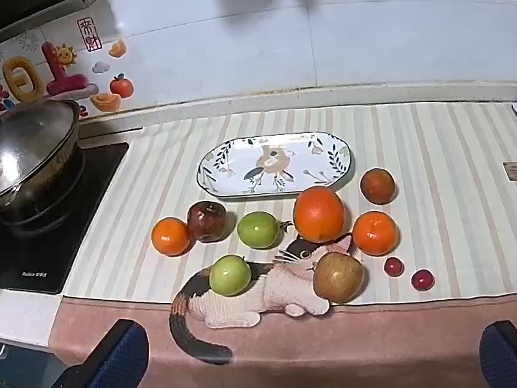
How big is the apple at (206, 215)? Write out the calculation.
Real size ≈ 6.4 cm
Opposite edges: (206, 200), (206, 242)
Size in the image = 242 - 200 = 42 px
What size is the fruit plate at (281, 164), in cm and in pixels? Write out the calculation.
Real size ≈ 27.8 cm
Opposite edges: (197, 172), (352, 159)
Size in the image = sqrt((352 - 197)^2 + (172 - 159)^2) = 156 px
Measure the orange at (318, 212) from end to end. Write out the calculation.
Real size ≈ 8.2 cm
Opposite edges: (318, 186), (318, 242)
Size in the image = 242 - 186 = 56 px
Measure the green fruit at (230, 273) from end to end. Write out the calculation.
Real size ≈ 5.6 cm
Opposite edges: (230, 255), (230, 296)
Size in the image = 296 - 255 = 41 px
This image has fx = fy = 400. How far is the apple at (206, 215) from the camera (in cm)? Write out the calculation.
Distance = focal length * real size / size in the image = 400 * 6.4 / 42 = 61.0 cm
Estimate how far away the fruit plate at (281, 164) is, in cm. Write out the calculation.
Distance = focal length * real size / size in the image = 400 * 27.8 / 156 = 71.3 cm
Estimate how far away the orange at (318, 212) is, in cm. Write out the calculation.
Distance = focal length * real size / size in the image = 400 * 8.2 / 56 = 58.6 cm
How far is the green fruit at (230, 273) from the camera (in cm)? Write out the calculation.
Distance = focal length * real size / size in the image = 400 * 5.6 / 41 = 54.6 cm
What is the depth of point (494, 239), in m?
0.57
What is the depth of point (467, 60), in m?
0.76
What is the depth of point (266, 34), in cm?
73.3
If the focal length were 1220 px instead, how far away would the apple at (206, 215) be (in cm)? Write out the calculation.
Distance = focal length * real size / size in the image = 1220 * 6.4 / 42 = 185.9 cm
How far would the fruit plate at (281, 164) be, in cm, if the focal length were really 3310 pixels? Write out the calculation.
Distance = focal length * real size / size in the image = 3310 * 27.8 / 156 = 589.9 cm
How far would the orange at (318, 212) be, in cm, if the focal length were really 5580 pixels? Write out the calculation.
Distance = focal length * real size / size in the image = 5580 * 8.2 / 56 = 817.1 cm
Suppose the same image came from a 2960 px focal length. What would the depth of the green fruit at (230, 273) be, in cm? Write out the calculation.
Distance = focal length * real size / size in the image = 2960 * 5.6 / 41 = 404.3 cm
